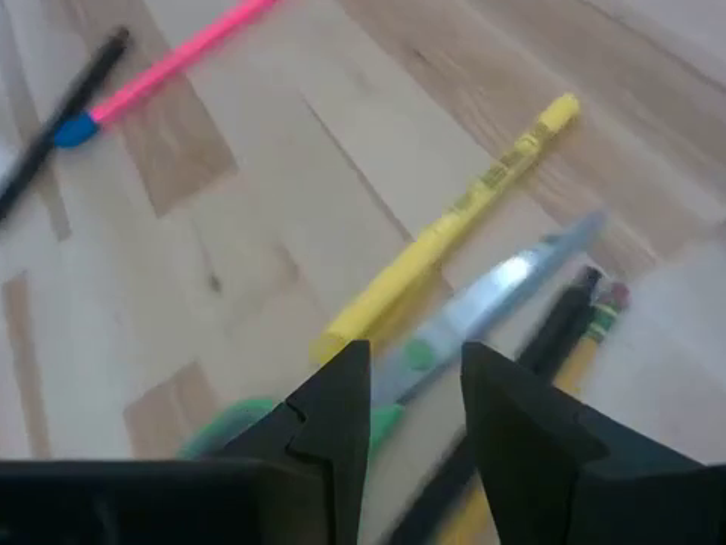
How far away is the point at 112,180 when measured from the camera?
255mm

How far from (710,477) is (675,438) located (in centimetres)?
12.2

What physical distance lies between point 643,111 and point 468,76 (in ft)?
0.235

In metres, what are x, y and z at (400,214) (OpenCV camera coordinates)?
(0.015, -0.023, 0.196)

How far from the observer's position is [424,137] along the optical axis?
20.8cm

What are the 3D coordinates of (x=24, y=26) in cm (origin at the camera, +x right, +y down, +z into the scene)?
(-23.9, -17.4, 35.0)

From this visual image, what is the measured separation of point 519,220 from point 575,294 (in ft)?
0.113

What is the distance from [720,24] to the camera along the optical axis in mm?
188

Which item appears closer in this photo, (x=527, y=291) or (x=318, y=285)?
(x=527, y=291)

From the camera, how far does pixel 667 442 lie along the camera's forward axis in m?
0.139

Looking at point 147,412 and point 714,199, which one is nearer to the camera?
point 714,199

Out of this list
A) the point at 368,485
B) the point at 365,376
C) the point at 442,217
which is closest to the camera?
the point at 365,376

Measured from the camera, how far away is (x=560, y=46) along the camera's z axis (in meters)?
0.206

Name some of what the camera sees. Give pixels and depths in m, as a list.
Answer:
- yellow pen [445,241]: 0.178 m
- black pencil [560,327]: 0.158 m

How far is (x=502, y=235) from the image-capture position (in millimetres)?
179

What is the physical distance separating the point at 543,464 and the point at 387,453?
0.328ft

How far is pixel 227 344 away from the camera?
19.5cm

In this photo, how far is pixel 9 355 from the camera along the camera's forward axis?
0.228 metres
